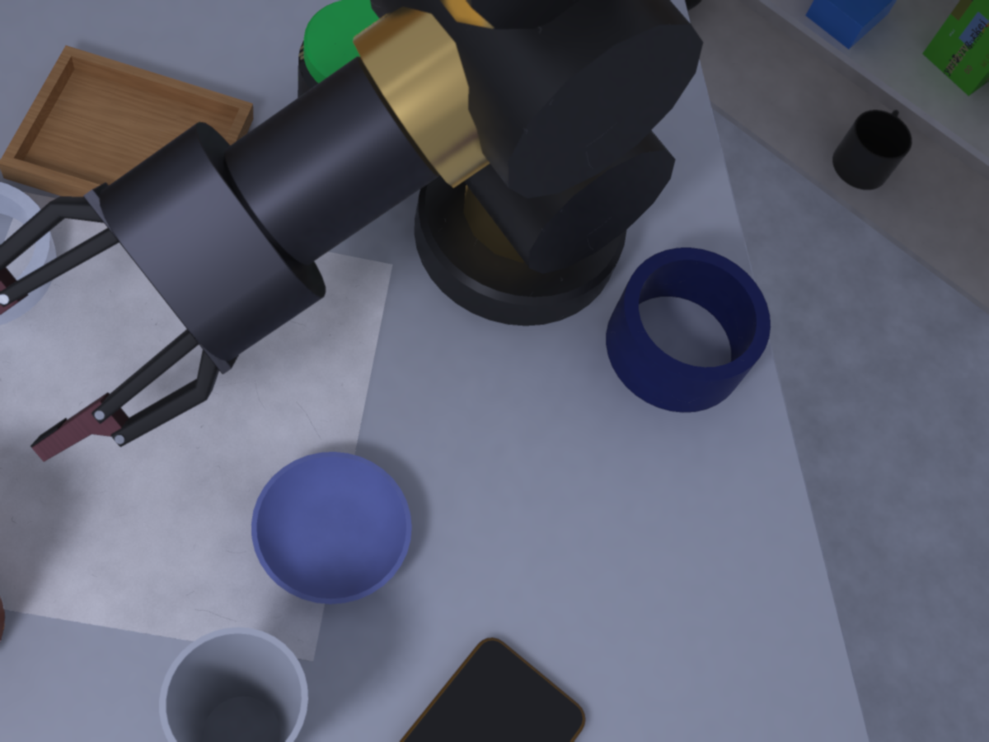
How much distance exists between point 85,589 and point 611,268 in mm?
370

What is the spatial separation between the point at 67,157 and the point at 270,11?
18.6 centimetres

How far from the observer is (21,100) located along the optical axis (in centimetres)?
79.1

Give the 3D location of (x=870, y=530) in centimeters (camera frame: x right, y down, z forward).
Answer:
(50.0, 21.2, 159.3)

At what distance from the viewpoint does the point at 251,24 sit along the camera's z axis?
849 millimetres

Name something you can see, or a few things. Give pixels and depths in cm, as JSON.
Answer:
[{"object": "tray", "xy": [108, 123], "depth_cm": 78.9}, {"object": "bowl", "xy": [331, 528], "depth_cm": 69.2}]

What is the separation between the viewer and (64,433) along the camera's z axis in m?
0.58

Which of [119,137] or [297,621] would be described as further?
[119,137]

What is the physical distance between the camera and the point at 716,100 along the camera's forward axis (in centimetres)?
186.3

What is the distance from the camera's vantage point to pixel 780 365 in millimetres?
1683

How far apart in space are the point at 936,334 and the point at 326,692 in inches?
52.67

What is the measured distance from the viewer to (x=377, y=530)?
27.35 inches

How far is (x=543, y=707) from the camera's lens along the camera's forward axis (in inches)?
26.11

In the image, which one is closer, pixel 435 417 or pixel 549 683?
pixel 549 683

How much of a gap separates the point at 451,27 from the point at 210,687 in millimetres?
349

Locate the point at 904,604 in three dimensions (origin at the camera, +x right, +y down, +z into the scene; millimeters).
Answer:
(532, 303, 1554)

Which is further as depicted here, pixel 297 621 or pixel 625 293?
pixel 625 293

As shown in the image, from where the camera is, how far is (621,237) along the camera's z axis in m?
0.78
